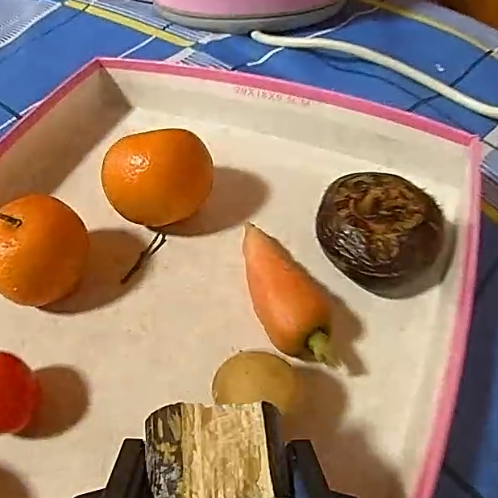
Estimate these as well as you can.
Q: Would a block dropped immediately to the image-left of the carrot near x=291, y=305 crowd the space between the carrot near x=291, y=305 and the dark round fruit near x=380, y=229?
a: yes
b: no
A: b
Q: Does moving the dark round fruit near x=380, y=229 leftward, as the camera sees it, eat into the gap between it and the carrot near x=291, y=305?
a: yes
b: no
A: a
